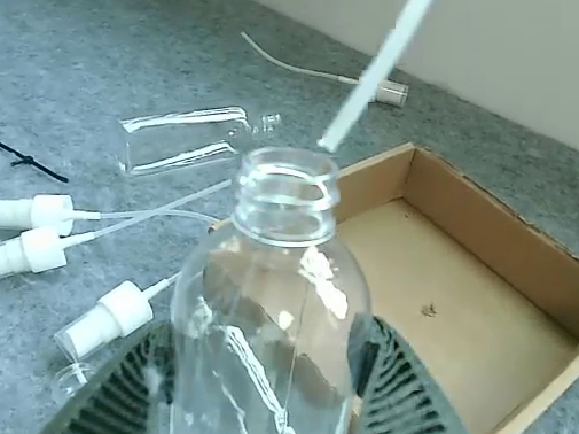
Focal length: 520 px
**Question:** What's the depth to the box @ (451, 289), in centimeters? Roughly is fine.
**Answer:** about 30 centimeters

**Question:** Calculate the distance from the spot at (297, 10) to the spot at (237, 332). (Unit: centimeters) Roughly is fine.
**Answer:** about 49 centimeters

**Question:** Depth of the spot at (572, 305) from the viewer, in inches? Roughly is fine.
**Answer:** about 11 inches

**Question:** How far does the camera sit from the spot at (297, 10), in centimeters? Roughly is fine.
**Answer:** about 53 centimeters

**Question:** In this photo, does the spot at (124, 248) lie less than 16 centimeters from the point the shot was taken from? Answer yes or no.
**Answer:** no

